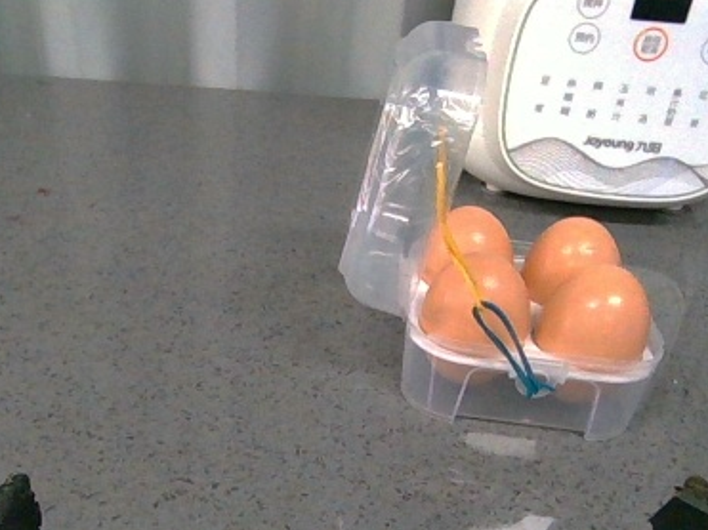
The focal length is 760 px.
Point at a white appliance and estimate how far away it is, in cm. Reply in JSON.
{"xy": [634, 0], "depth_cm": 43.3}
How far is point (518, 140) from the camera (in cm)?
48.1
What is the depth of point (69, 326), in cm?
36.7
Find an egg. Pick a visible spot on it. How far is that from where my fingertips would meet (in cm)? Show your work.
Where the fingertips would meet: at (346, 505), depth ≈ 10.2 cm
Egg: at (596, 319), depth ≈ 29.3 cm
Forward = object depth - fingertip depth = 29.3 - 10.2 = 19.1 cm
Right of the fingertips ≈ 11.3 cm
Down from the fingertips ≈ -3.1 cm
Distance = √(forward² + right² + down²) = √(19.1² + 11.3² + (-3.1)²) = 22.4 cm
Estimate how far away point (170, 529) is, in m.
0.259
